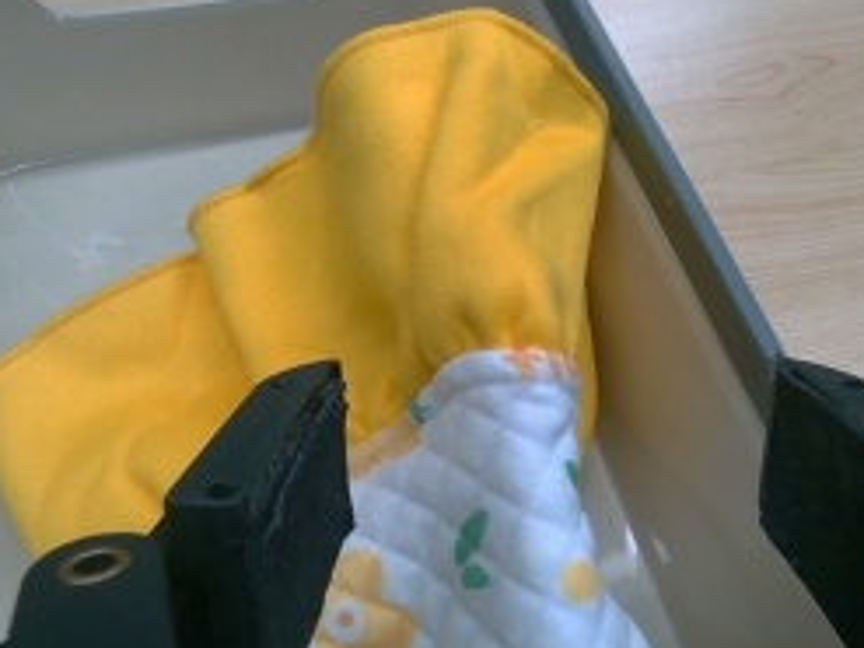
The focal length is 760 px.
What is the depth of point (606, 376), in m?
0.21
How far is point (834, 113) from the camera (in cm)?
31.4
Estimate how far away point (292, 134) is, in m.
0.27
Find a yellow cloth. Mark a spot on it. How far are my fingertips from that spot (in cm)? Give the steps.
Where the fingertips would meet: at (544, 422), depth ≈ 11.4 cm
Yellow cloth: at (390, 257), depth ≈ 15.2 cm
Ahead = object depth - fingertip depth = 15.2 - 11.4 = 3.8 cm
Right of the fingertips ≈ -2.8 cm
Down from the fingertips ≈ -3.0 cm
Straight-line distance = √(ahead² + right² + down²) = √(3.8² + (-2.8)² + (-3.0)²) = 5.6 cm
